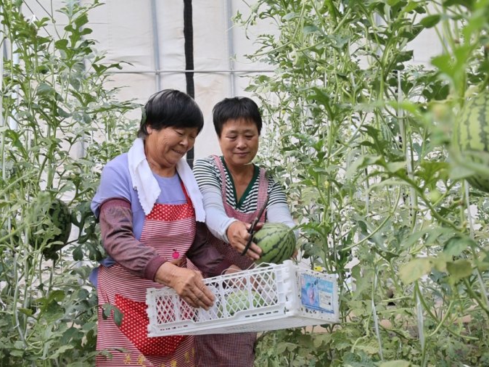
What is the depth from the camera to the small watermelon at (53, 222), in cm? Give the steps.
Edges: (63, 202), (35, 248)
Real size across the view ~ 18.2 cm
Size in pixels = sqrt((63 - 35)**2 + (248 - 202)**2) = 54 px
Focal length ~ 710 px
Depth = focal length * real size / size in pixels = 710 * 18.2 / 54 = 239.3 cm
